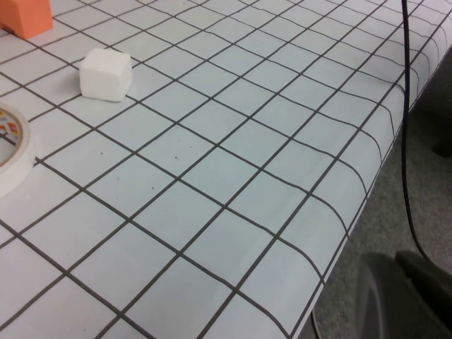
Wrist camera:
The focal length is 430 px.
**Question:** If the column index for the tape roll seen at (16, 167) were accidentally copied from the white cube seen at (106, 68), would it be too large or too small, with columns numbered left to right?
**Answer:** too large

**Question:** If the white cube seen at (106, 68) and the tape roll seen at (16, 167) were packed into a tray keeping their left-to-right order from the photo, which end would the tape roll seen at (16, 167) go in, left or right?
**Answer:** left

